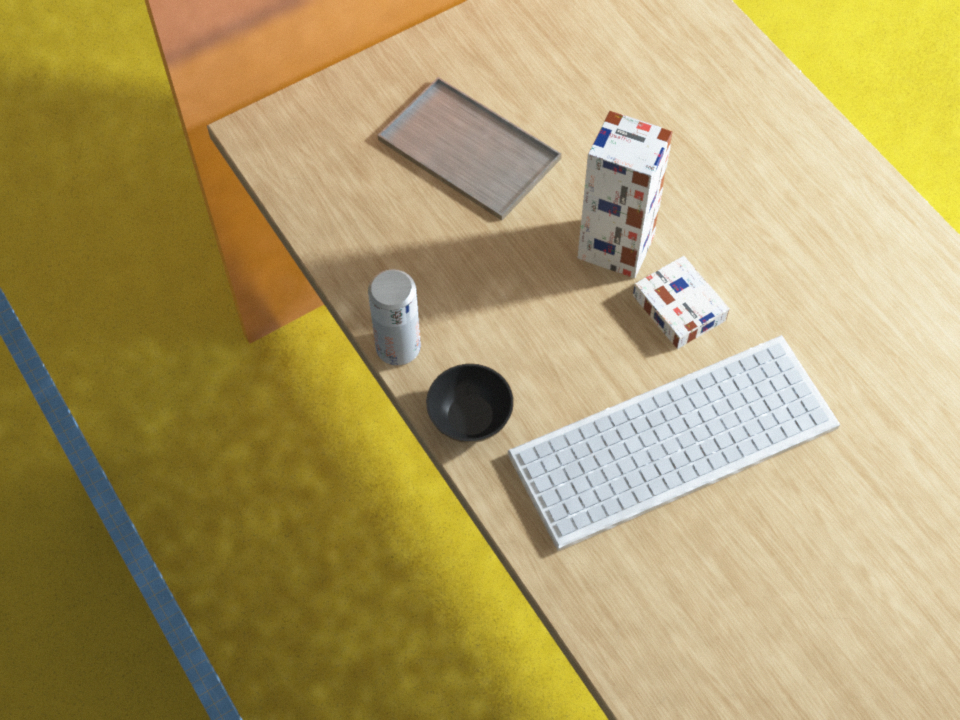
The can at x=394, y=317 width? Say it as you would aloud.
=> five centimetres
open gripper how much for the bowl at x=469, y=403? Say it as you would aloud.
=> ten centimetres
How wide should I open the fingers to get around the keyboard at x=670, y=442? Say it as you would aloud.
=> thirteen centimetres
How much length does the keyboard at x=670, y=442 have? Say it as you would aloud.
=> thirty-six centimetres
